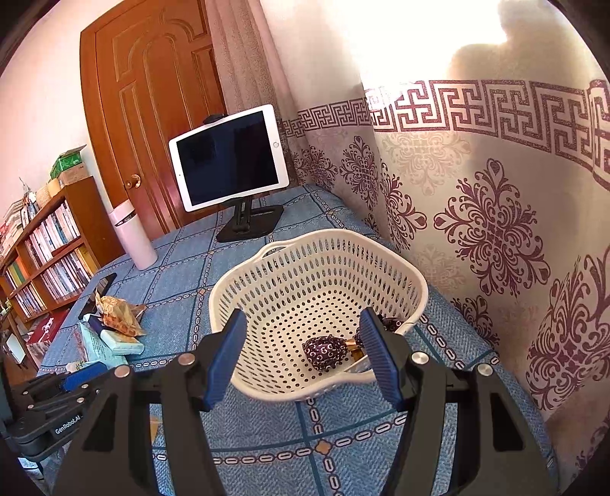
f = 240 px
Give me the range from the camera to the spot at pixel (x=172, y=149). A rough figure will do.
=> about 0.41 meters
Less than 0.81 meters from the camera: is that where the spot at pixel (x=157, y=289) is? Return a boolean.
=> true
